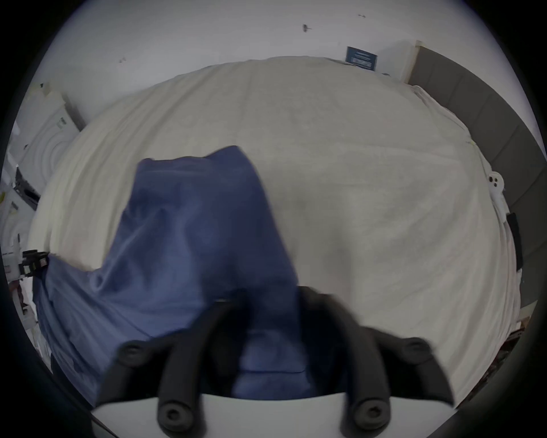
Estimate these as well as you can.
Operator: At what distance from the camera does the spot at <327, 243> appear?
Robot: I'd say 11.6 cm.
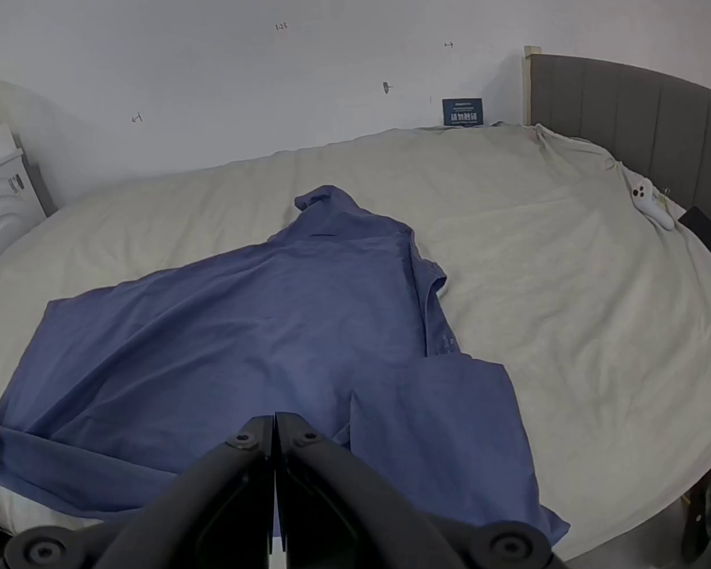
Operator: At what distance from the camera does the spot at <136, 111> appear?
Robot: I'd say 95.9 cm.
